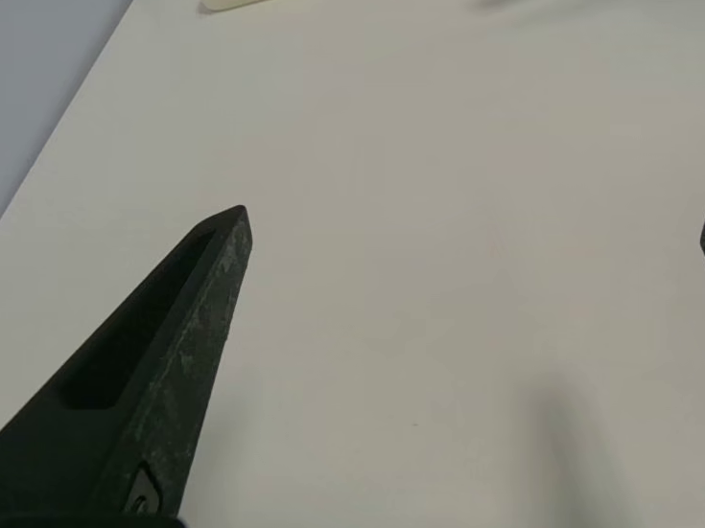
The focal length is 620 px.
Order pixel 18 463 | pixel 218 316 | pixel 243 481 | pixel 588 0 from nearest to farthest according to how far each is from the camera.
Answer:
pixel 18 463
pixel 218 316
pixel 243 481
pixel 588 0

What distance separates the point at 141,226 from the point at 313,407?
159 mm

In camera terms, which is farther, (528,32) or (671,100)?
(528,32)

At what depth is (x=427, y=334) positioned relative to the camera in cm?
22.2

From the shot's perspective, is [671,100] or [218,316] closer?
[218,316]

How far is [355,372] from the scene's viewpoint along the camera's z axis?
0.728ft

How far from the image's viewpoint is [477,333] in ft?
0.708

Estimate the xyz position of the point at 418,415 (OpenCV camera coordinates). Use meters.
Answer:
(0.022, 0.049, 0.202)

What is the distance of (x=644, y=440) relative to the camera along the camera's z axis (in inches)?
6.75

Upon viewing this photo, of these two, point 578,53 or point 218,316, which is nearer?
point 218,316

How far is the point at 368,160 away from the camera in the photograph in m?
0.305

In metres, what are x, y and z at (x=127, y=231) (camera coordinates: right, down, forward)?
(-0.113, -0.017, 0.328)

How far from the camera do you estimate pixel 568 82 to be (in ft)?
0.974

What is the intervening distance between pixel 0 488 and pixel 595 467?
15.1cm

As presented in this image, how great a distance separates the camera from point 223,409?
0.755 ft

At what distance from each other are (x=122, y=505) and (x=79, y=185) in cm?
33.8

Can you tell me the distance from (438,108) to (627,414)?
190 mm

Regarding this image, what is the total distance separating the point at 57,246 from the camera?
1.112 ft

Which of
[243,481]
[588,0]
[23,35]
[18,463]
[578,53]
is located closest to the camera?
[18,463]

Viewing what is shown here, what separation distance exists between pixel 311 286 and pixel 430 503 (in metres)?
0.105

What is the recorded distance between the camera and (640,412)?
0.177 meters

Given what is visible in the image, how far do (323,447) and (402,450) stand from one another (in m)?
0.027

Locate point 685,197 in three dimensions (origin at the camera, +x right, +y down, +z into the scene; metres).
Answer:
(0.129, -0.025, 0.225)
